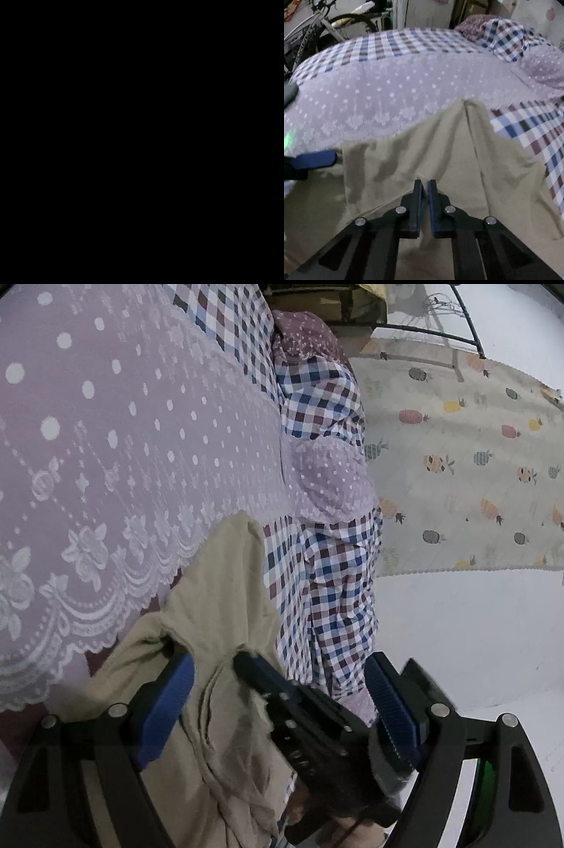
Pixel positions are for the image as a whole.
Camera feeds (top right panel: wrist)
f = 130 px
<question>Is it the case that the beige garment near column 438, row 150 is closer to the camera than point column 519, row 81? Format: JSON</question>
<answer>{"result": true}</answer>
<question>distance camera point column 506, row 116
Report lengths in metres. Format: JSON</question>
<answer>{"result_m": 0.215}</answer>
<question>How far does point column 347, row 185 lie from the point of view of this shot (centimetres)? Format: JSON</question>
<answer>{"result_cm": 11.2}</answer>
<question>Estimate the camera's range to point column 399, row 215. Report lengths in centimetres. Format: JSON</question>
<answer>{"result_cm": 6.7}</answer>
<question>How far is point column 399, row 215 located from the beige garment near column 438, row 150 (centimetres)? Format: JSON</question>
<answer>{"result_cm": 9.8}</answer>
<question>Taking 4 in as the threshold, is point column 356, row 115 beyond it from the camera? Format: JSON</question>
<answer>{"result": true}</answer>
